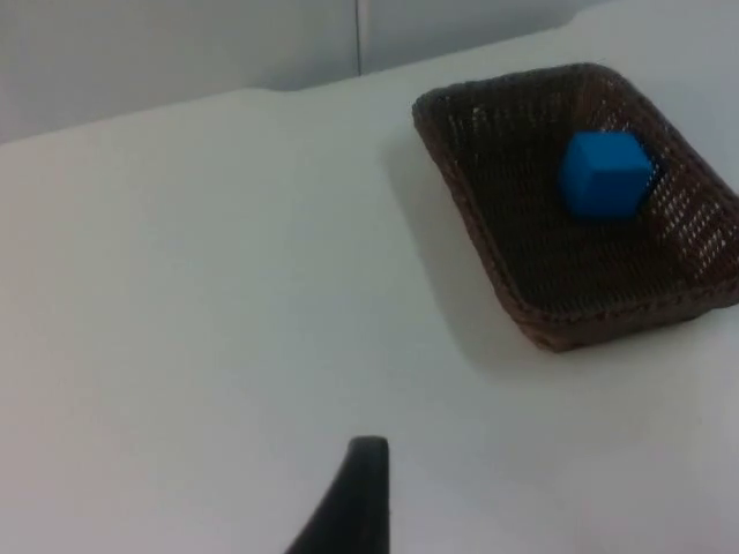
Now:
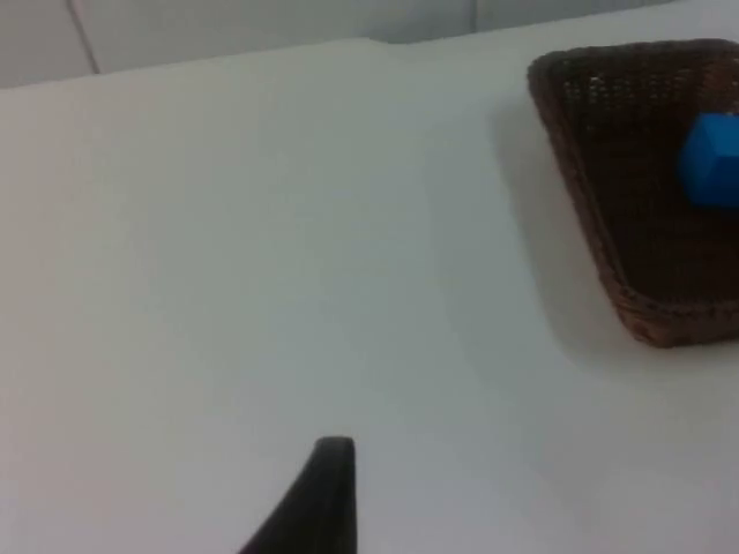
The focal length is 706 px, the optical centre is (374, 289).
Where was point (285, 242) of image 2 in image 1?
[192, 294]
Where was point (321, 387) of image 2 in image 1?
[241, 434]
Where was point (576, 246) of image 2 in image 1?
[475, 267]
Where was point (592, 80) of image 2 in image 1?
[474, 111]
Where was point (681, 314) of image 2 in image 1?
[573, 321]
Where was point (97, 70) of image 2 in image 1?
out of view
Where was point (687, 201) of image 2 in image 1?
[571, 215]
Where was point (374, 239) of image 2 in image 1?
[282, 281]
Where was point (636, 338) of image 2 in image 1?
[538, 349]
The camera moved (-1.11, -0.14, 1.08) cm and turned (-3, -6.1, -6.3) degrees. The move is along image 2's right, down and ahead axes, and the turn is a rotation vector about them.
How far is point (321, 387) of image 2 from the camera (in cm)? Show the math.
In image 1: (241, 434)
Lens distortion: small
Corrected for the turn = (241, 434) rotated by (3, 6.1, 6.3) degrees = (306, 383)
Shift in x = 306 - 321 = -15 px
Pixels from centre = 306 - 374 = -68 px
Depth = (focal length * move right - pixels from centre * move ahead) / shift = (706 * (-1.11) - (-68) * 1.08) / (-15) = (-783.66 - (-73.44)) / (-15) = -710.22 / (-15) = 47.3 cm
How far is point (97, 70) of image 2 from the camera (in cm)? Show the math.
In image 1: out of view, so can't triangulate
Depth by eye ~ 70.6 cm
